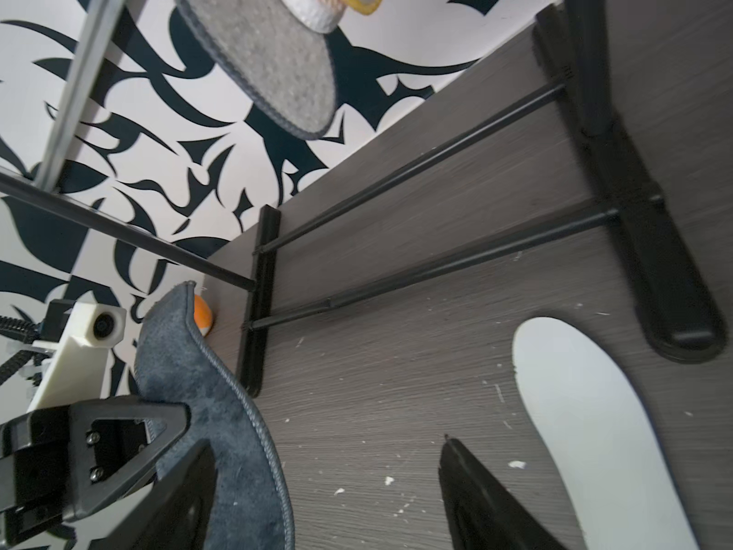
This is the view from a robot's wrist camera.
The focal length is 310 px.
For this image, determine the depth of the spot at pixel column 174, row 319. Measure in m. ~0.22 m
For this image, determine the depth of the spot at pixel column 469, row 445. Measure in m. ~0.31 m
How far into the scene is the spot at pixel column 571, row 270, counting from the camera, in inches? ~12 in
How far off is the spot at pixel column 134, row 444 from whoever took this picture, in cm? ~21 cm
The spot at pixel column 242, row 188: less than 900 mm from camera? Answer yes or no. Yes
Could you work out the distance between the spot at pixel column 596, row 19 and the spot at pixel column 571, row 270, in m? ~0.18 m
